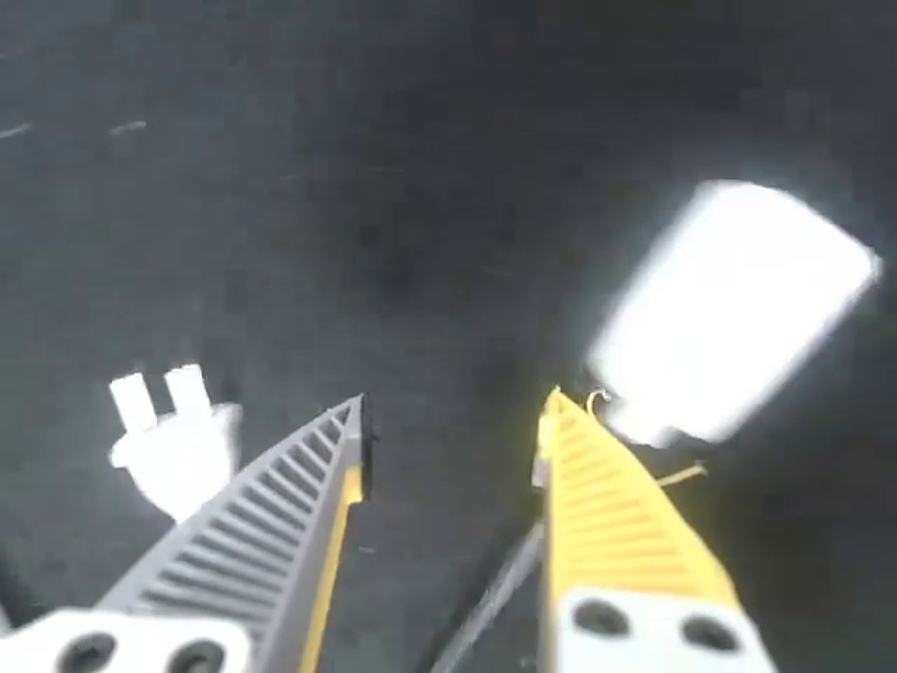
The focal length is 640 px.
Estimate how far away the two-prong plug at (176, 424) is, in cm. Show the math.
True size ~ 3.0 cm
Edge pixels: (129, 474), (207, 393)
Size in pixels = sqrt((207 - 129)**2 + (474 - 393)**2) = 112 px
Distance = focal length * true size / size in pixels = 640 * 3.0 / 112 = 17.1 cm
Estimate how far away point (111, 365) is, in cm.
15.7
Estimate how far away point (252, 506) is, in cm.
9.5
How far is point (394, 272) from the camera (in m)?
0.151
